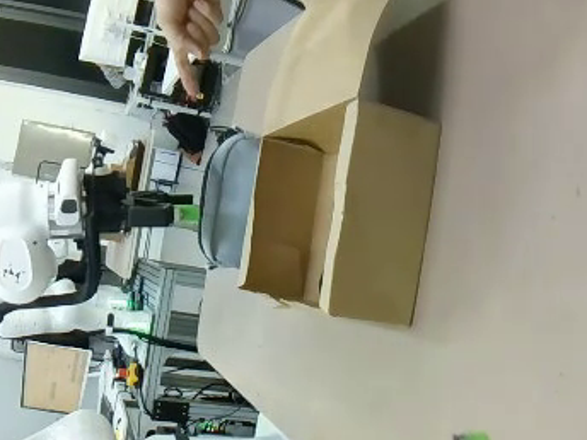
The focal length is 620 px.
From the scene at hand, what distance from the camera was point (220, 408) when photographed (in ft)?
7.788

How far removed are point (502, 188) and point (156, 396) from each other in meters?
2.117

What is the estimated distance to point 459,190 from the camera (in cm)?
49.2

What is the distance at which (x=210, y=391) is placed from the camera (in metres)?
2.386

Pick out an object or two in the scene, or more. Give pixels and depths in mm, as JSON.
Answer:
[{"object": "box", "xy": [343, 207], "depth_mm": 497}]

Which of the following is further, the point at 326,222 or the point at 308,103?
the point at 326,222

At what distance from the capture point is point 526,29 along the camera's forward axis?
0.442 meters

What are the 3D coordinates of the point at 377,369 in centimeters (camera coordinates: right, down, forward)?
(8.0, 13.8, 56.0)

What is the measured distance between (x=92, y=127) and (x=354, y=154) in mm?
5819

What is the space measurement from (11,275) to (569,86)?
73.0 cm

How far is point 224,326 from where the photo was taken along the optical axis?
3.390ft

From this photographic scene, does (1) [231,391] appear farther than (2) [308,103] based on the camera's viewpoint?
Yes

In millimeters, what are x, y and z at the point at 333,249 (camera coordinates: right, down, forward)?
(32, 24, 495)

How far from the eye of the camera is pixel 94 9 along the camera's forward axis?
4.667 m

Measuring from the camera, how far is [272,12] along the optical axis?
3.791 m

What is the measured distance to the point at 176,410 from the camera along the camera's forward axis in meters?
2.348

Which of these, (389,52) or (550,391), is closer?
(550,391)

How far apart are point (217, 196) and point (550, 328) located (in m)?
0.636
